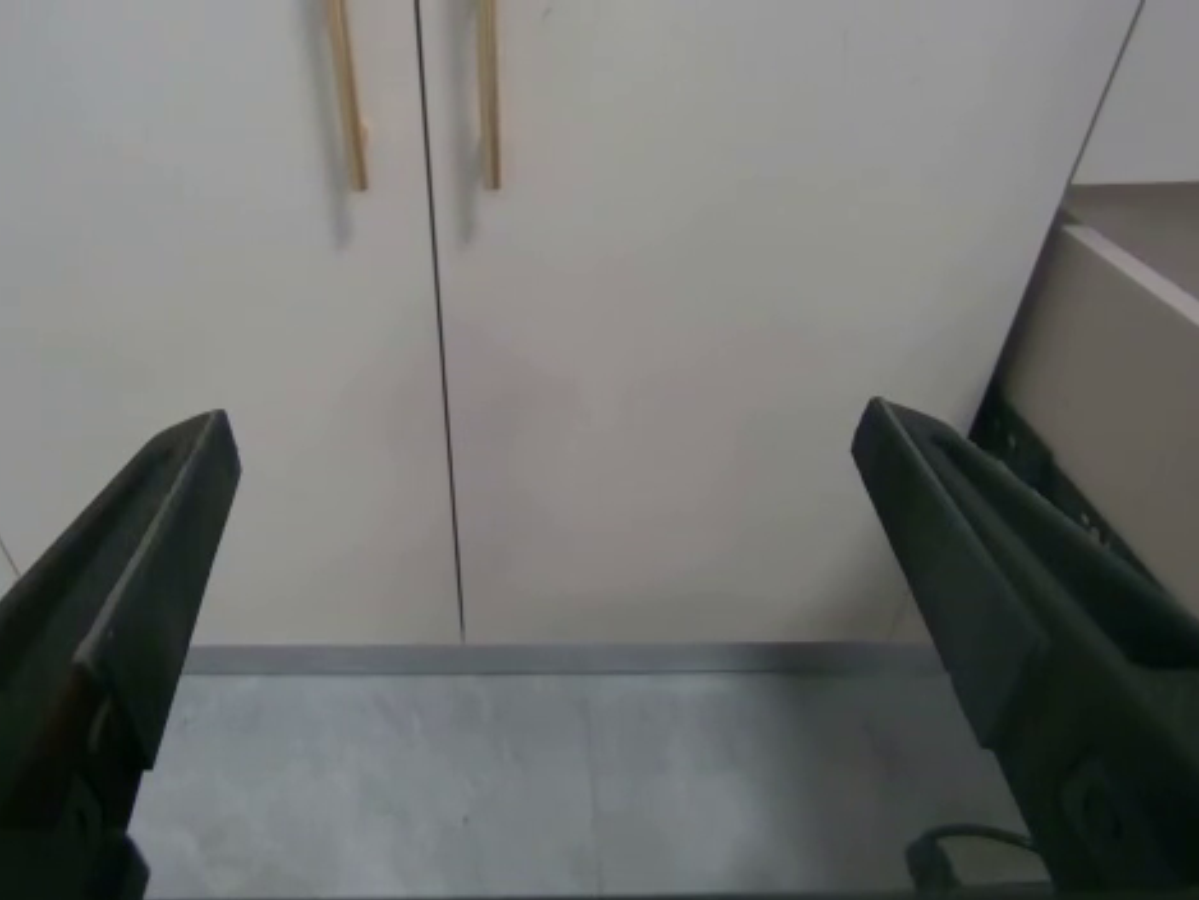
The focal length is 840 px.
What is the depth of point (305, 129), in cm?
49.8
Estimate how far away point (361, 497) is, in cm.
68.0
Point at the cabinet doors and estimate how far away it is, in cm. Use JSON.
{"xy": [696, 308], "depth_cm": 57.1}
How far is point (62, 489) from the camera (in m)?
0.674
